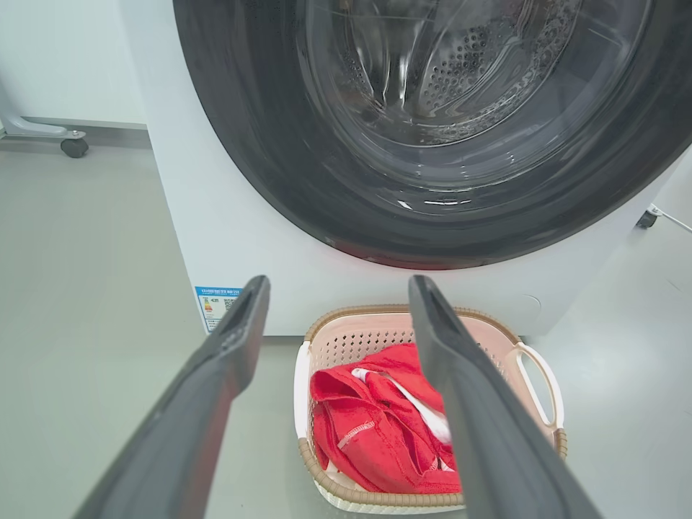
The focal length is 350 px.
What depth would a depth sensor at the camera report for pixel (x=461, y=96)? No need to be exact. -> Depth: 0.39 m.
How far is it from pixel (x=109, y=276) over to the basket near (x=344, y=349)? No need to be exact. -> I'd say 0.49 m.
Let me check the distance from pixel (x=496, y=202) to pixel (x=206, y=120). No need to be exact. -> ~0.33 m
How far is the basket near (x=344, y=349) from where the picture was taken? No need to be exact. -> That's 0.49 m.
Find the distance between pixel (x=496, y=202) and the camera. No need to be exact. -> The camera is 0.41 m from pixel (x=496, y=202).
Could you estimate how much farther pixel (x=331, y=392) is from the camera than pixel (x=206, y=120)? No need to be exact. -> 0.08 m, approximately.
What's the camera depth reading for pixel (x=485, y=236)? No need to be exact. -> That's 0.42 m.
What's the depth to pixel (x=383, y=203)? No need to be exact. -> 0.40 m or so.
